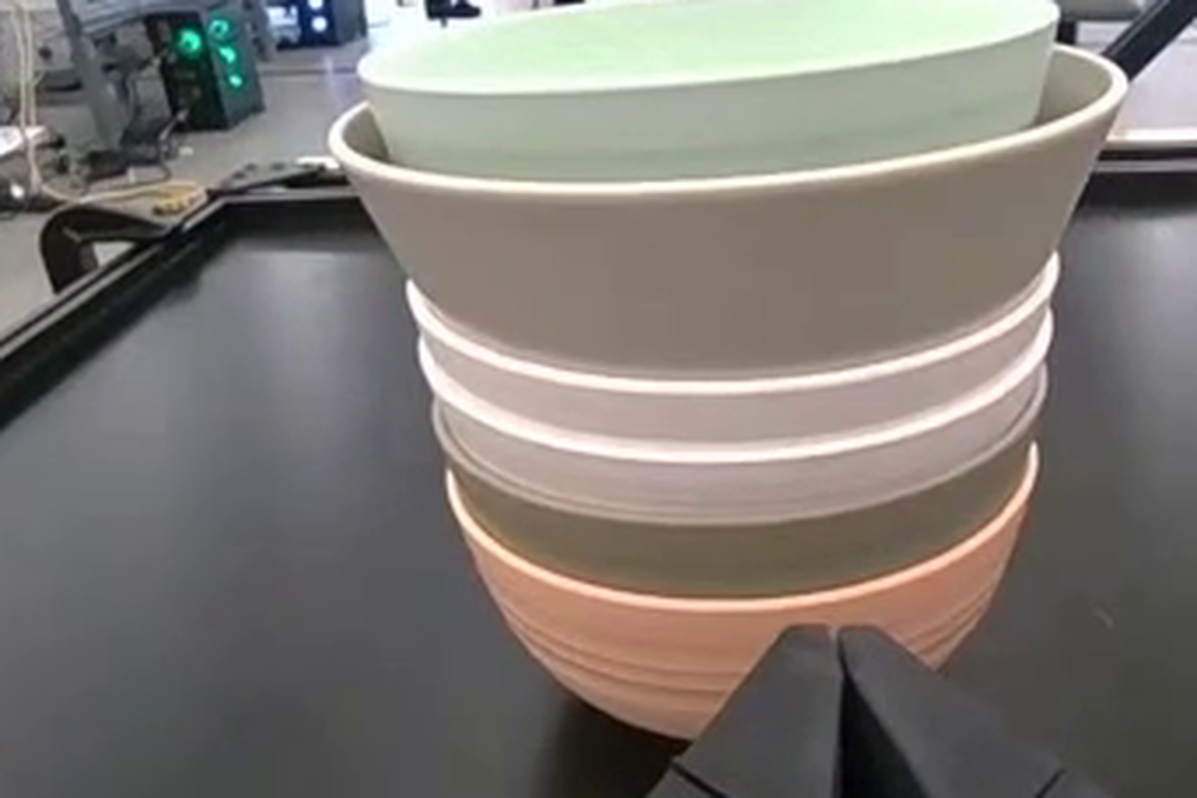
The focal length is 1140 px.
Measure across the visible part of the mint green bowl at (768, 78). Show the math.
Real size ~ 12.4 cm
Edges: (374, 105), (1045, 63)
Apparent size = sqrt((1045 - 374)**2 + (105 - 63)**2) = 672 px
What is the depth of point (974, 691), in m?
0.325
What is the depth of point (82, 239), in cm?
67.1
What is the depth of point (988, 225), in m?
0.192
